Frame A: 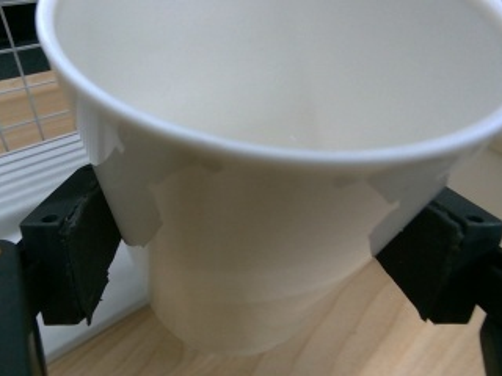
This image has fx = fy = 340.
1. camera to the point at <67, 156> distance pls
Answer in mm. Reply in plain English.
Depth: 232 mm.
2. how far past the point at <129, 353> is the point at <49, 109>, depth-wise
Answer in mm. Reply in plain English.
The point at <49, 109> is 126 mm farther back.
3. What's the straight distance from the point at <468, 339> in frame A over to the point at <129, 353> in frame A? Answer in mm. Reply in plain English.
That's roughly 190 mm.
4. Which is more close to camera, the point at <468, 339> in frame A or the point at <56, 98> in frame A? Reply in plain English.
I'd say the point at <468, 339> in frame A.
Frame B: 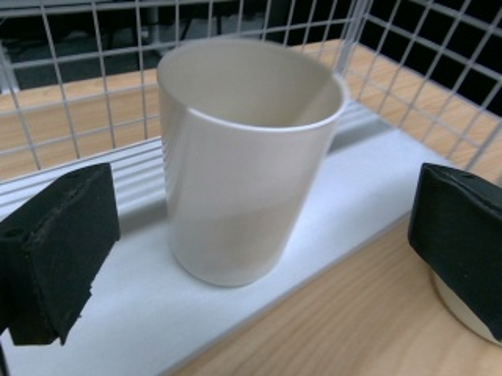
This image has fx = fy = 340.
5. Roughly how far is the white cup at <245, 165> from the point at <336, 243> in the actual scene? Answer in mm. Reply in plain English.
Just about 119 mm.
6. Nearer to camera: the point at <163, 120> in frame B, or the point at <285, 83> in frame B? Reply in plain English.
The point at <163, 120> in frame B, by the look of it.
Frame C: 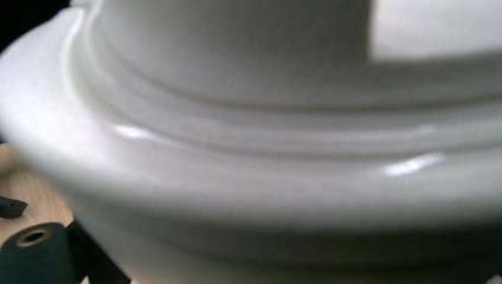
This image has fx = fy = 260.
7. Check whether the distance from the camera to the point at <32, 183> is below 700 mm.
yep
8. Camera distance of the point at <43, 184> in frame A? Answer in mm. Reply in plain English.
Its depth is about 210 mm.
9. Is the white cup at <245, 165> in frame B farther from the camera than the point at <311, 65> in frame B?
nope
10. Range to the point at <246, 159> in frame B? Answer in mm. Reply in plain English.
Looks like 109 mm.
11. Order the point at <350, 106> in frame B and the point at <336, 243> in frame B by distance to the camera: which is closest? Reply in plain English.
Pretty sure it's the point at <336, 243> in frame B.
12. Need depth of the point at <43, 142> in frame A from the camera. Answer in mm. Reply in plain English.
The depth is 238 mm.
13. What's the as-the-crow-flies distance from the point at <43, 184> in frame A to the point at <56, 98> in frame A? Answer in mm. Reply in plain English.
About 132 mm apart.
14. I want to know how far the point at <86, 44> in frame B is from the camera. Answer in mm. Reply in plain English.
It's about 1523 mm away.
